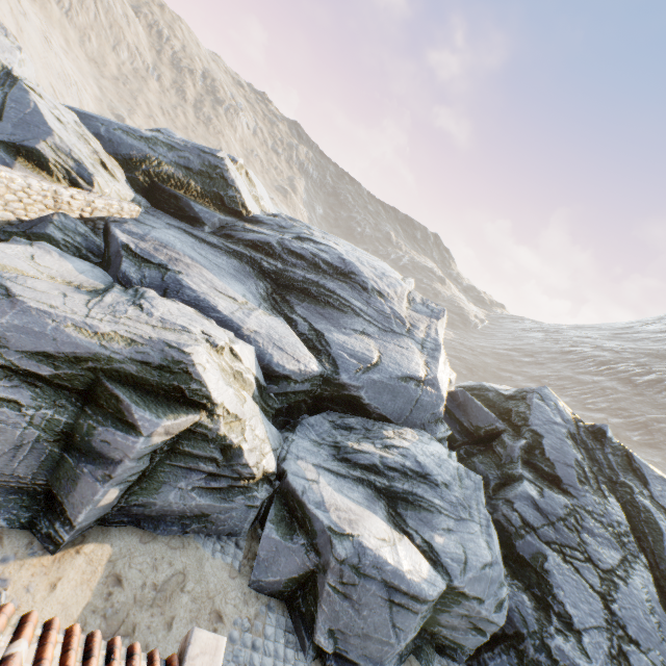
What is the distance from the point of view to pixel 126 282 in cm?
988

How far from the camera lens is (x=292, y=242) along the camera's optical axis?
1598cm

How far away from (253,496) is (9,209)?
10.6m

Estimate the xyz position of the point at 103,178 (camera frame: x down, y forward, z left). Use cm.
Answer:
(-576, 1242, 856)

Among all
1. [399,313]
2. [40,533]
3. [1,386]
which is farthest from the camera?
[399,313]

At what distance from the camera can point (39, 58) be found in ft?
179

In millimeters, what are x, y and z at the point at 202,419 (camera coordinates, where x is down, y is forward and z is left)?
(1803, 6910, 2710)

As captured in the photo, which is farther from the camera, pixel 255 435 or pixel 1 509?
pixel 255 435

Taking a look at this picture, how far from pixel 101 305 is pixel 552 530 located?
14.5 metres

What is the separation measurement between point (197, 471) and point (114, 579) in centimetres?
209

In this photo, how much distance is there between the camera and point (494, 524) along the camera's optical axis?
11406 millimetres

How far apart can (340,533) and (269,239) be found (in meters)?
12.5

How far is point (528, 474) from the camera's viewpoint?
1270cm

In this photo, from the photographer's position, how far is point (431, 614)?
8070mm

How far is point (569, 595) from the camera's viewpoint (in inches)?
369

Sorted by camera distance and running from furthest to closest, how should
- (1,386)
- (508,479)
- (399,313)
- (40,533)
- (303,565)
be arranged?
(399,313)
(508,479)
(303,565)
(40,533)
(1,386)

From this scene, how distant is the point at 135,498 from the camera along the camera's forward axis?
6.54 meters

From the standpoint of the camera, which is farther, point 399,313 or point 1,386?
point 399,313

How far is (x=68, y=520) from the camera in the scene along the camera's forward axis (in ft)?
18.7

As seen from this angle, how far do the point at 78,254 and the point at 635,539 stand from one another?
21.1m

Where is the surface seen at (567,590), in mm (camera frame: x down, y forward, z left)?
(7330, 9477, -6678)

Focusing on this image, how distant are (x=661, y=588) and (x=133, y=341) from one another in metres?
17.1

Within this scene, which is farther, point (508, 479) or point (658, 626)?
point (508, 479)
